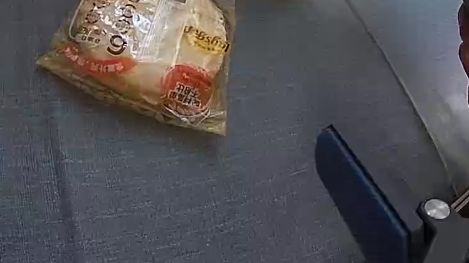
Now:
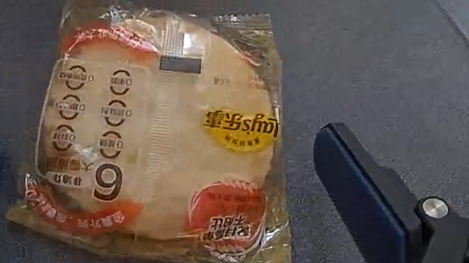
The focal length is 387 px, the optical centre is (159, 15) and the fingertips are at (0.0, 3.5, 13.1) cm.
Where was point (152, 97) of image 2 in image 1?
[153, 9]
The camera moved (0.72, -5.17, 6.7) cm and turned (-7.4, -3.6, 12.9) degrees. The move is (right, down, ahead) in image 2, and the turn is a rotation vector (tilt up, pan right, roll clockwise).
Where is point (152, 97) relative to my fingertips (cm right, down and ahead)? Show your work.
In image 1: (153, 9)
Lens distortion: small
With the camera's turn undone = (153, 9) rotated by (7.4, 3.6, -12.9) degrees = (170, -42)
Parallax in y = -42 − 97 = -139 px
Pixels from centre = -42 − 15 = -57 px
Depth = (focal length × move down − pixels from centre × move ahead) / parallax = (387 × (-5.17) − (-57) × 6.7) / (-139) = (-2000.79 − (-381.9)) / (-139) = -1618.89 / (-139) = 11.6 cm
Right of the camera = (x − centre x) × depth / focal length = (152 − 159) × 11.6 / 387 = -0.2 cm
Down from the camera = (y − centre y) × depth / focal length = (97 − 15) × 11.6 / 387 = 2.5 cm
Offset = (right, down, depth) − fingertips = (-0.2, 2.5, 11.6) − (0.0, 3.5, 13.1) = (-0.2, -1.0, -1.5) cm
Would the fingertips close on that exact spot? maybe
